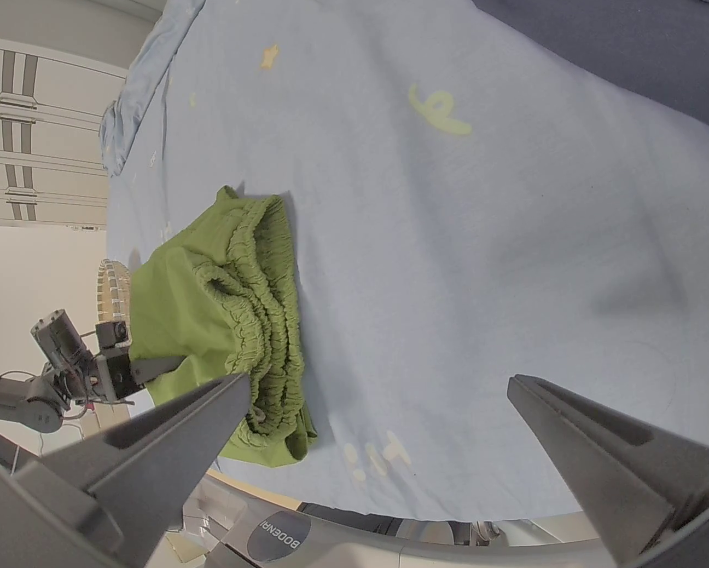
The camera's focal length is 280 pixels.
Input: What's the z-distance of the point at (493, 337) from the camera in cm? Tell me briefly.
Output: It's about 13.9cm away.
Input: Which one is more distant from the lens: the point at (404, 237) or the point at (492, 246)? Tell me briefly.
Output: The point at (404, 237) is deeper.
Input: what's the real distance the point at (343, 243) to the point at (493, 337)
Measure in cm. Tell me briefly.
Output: Straight line: 11.4cm.
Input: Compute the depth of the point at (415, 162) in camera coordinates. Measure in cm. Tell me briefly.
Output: 15.6cm, roughly.
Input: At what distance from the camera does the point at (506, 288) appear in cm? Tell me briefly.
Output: About 13.2cm.
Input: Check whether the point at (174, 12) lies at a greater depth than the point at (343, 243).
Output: Yes.
